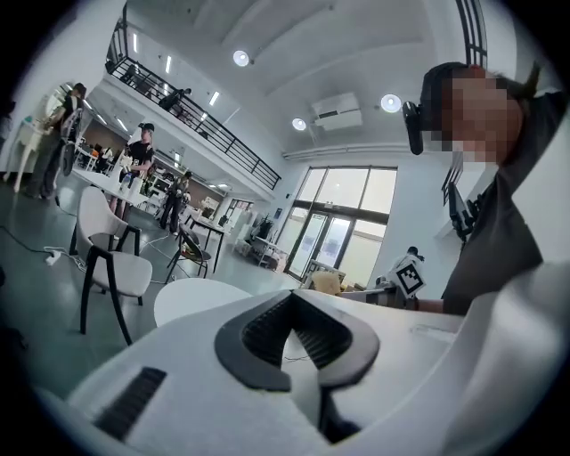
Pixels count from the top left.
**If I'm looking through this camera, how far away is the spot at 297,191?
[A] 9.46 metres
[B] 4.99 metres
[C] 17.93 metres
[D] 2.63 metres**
B

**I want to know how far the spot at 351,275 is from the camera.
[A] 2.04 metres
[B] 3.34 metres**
B

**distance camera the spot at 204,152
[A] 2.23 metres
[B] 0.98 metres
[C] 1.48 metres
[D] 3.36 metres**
D

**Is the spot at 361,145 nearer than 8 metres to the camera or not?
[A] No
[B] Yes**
B

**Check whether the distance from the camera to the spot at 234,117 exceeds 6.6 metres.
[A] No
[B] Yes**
A

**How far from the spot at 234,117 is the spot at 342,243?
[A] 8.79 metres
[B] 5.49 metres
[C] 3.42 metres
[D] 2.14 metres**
B

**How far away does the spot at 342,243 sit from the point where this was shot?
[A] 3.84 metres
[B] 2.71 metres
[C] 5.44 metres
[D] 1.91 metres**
A

